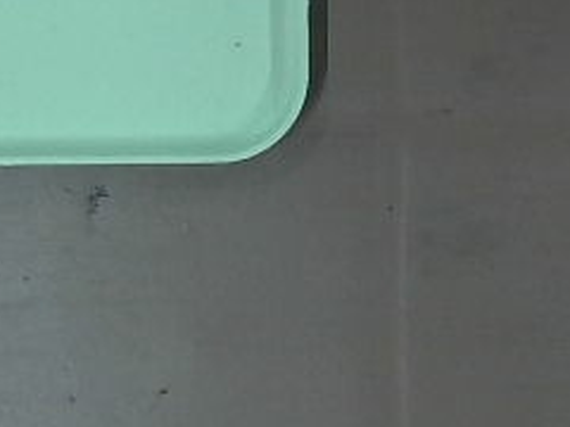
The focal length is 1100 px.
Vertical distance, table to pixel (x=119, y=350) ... 0.00 m.
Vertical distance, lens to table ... 0.44 m.
